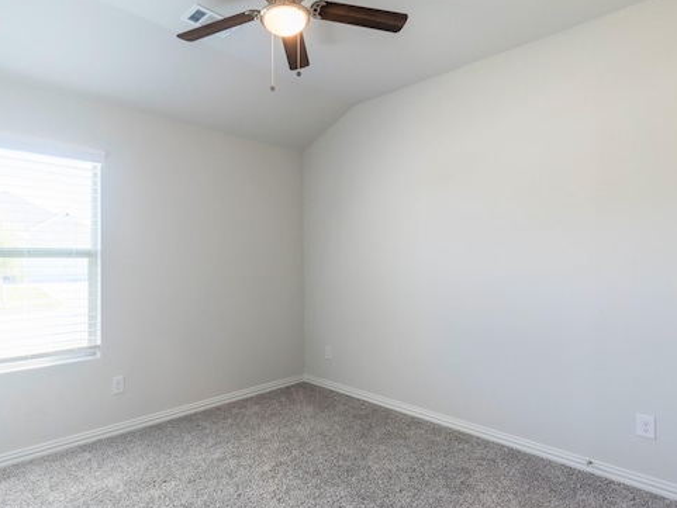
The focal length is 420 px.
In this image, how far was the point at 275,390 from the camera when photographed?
3775mm

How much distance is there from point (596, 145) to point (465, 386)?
1.71 meters

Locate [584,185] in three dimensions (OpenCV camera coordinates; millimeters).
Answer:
(1384, -393, 2512)

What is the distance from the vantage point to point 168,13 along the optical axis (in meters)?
2.21

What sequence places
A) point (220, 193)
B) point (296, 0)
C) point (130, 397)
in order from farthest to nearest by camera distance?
1. point (220, 193)
2. point (130, 397)
3. point (296, 0)

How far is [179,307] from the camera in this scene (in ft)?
10.4

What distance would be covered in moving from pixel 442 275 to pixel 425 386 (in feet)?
2.78

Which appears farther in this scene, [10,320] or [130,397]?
[130,397]

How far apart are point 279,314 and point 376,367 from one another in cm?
102

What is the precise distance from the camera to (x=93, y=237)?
2734 mm

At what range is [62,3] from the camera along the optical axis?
2.03m

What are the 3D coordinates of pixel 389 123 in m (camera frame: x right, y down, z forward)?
(0.39, -1.05, 3.40)

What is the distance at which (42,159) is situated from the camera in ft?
8.17

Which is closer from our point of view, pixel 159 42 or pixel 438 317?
pixel 159 42

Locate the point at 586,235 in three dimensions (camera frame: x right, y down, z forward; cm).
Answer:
(139, -10, 251)

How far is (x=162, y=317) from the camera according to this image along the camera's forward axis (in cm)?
306

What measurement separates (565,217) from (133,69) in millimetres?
2785

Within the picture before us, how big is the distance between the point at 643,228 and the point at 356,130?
2144 millimetres

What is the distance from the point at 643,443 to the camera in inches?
92.6

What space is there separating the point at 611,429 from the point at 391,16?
2429mm

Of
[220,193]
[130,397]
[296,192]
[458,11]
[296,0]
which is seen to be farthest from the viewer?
[296,192]

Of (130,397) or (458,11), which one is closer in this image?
(458,11)

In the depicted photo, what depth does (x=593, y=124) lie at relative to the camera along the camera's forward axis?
2476mm
